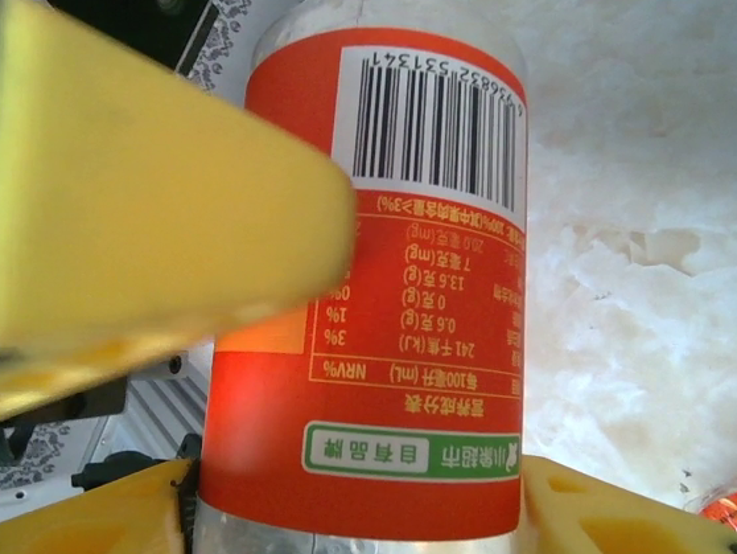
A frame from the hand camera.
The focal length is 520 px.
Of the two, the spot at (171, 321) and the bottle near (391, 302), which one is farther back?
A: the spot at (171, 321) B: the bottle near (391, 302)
B
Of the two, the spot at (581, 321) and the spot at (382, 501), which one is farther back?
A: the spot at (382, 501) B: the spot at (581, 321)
B
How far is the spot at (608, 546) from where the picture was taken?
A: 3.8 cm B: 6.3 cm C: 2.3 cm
B
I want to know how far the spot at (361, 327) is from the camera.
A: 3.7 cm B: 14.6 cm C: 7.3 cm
C
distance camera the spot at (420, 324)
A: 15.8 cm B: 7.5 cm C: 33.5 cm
B
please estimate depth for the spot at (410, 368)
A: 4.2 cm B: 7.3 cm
B
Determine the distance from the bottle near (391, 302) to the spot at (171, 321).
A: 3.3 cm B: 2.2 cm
A
